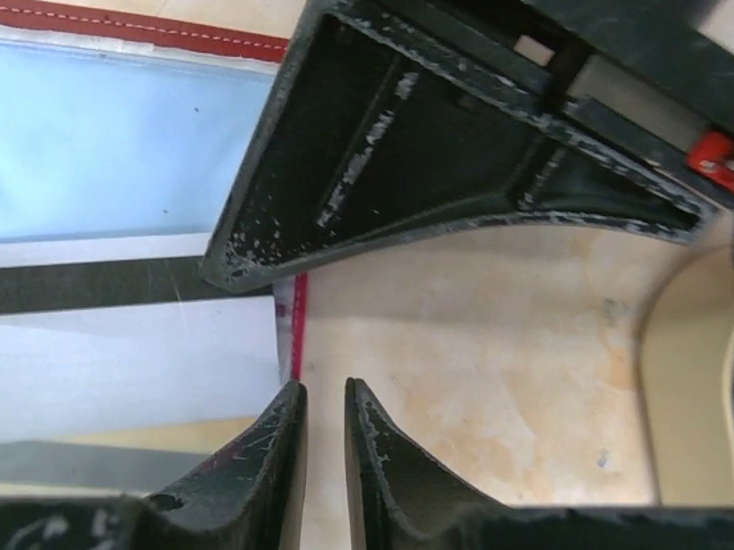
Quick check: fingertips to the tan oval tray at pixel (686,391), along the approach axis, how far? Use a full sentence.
Looking down the gripper's axis, the fingertips are behind the tan oval tray at pixel (686,391) by 2.0 centimetres.
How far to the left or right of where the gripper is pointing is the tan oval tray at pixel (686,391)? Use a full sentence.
The side-to-side move that centers the gripper on the tan oval tray at pixel (686,391) is 11.7 centimetres right.
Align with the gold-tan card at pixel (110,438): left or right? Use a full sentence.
To grasp the gold-tan card at pixel (110,438), the jaws have to slide left.
